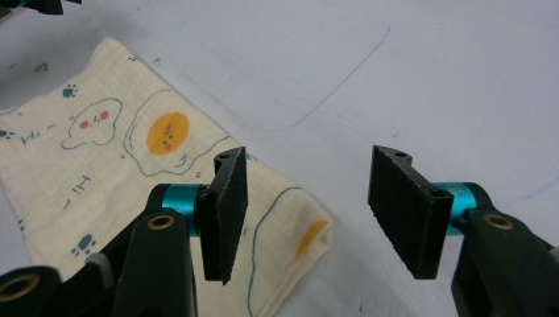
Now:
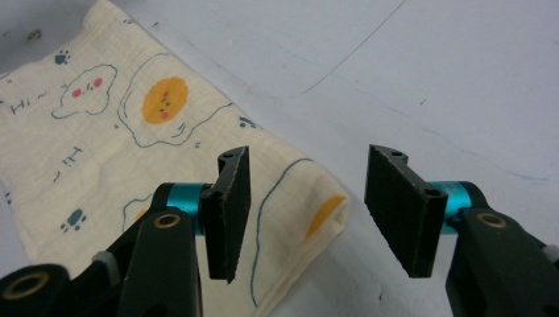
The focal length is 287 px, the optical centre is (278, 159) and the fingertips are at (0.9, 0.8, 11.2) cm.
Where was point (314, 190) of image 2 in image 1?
[302, 215]
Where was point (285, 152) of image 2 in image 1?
[276, 181]
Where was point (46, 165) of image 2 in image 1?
[57, 193]
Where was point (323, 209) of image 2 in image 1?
[310, 232]
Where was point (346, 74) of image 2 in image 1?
[329, 109]
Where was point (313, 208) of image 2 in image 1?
[301, 231]
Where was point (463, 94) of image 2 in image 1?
[430, 128]
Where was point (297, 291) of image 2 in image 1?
[288, 305]
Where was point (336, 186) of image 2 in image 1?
[321, 212]
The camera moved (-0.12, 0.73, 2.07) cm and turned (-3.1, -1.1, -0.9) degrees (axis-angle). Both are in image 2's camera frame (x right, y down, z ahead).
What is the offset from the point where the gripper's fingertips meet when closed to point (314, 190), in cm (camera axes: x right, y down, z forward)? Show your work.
Match in image 1: (302, 215)
Lens distortion: small
Corrected for the turn = (302, 215) rotated by (3.1, 1.1, 0.9) degrees = (307, 200)
Shift in y = 200 − 190 = 10 px
Pixels from centre = 200 − 159 = 41 px
Depth = (focal length × move down − pixels from centre × move ahead) / shift = (287 × 0.73 − 41 × 2.07) / 10 = (209.51 − 84.87) / 10 = 124.64 / 10 = 12.5 cm
Right of the camera = (x − centre x) × depth / focal length = (314 − 278) × 12.5 / 287 = 1.6 cm
Down from the camera = (y − centre y) × depth / focal length = (190 − 159) × 12.5 / 287 = 1.4 cm
Offset = (right, down, depth) − fingertips = (1.6, 1.4, 12.5) − (0.9, 0.8, 11.2) = (0.7, 0.6, 1.3) cm
Between the fingers? maybe
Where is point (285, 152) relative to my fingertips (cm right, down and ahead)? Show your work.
Match in image 1: (276, 181)
Lens distortion: small
Corrected for the turn = (276, 181) rotated by (3.1, 1.1, 0.9) degrees = (281, 165)
Shift in y = 165 − 152 = 13 px
Pixels from centre = 165 − 159 = 6 px
Depth = (focal length × move down − pixels from centre × move ahead) / shift = (287 × 0.73 − 6 × 2.07) / 13 = (209.51 − 12.42) / 13 = 197.09 / 13 = 15.2 cm
Right of the camera = (x − centre x) × depth / focal length = (285 − 278) × 15.2 / 287 = 0.4 cm
Down from the camera = (y − centre y) × depth / focal length = (152 − 159) × 15.2 / 287 = -0.4 cm
Offset = (right, down, depth) − fingertips = (0.4, -0.4, 15.2) − (0.9, 0.8, 11.2) = (-0.5, -1.2, 4.0) cm
Between the fingers? no
